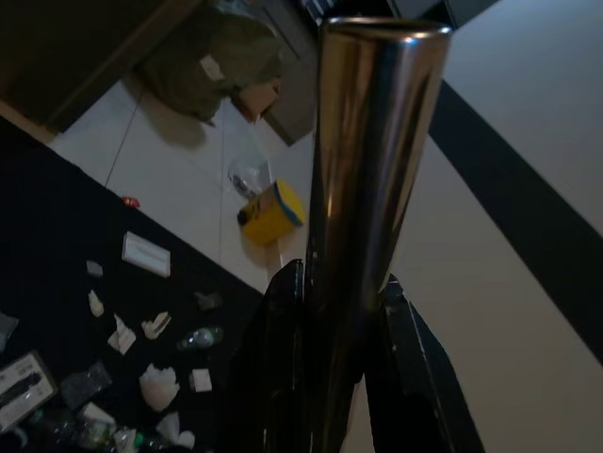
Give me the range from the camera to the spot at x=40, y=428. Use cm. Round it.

66 cm

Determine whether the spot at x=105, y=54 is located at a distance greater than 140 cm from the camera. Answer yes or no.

no

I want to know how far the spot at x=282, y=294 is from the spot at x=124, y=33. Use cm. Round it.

105 cm

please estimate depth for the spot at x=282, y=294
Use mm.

78 mm

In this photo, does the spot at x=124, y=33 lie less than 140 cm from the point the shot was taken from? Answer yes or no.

yes

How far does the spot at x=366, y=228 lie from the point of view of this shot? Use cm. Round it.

6 cm

